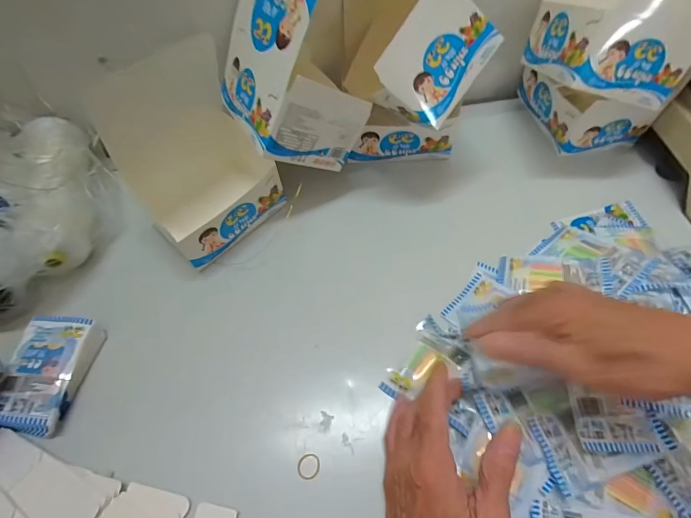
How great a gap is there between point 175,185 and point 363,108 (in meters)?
0.229

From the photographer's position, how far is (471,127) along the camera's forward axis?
1.788ft

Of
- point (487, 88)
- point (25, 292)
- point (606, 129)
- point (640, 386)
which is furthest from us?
point (487, 88)

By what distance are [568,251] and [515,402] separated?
185 mm

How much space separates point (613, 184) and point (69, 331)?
25.96 inches

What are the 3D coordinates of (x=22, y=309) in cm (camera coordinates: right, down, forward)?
(-34.3, 5.4, 41.6)

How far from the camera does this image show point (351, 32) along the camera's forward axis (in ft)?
1.564

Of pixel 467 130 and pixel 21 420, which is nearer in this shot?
pixel 21 420

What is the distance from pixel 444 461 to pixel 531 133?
1.480ft

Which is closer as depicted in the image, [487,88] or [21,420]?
[21,420]

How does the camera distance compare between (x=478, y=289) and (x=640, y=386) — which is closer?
(x=640, y=386)

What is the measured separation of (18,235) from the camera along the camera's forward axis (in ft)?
1.254

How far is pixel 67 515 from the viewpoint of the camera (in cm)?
31.5

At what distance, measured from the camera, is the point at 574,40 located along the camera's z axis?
40.5cm

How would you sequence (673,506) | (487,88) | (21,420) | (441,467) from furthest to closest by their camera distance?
(487,88)
(21,420)
(673,506)
(441,467)

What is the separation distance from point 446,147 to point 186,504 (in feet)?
1.547

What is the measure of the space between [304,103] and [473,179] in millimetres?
279

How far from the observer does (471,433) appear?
1.117ft

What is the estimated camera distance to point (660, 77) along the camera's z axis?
0.395 metres

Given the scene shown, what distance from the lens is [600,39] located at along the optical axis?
0.379m

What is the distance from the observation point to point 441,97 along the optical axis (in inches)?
15.16

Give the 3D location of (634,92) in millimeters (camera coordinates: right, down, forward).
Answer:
(298, -172, 403)

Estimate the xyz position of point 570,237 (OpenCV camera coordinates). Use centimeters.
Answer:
(25.3, -2.4, 44.0)
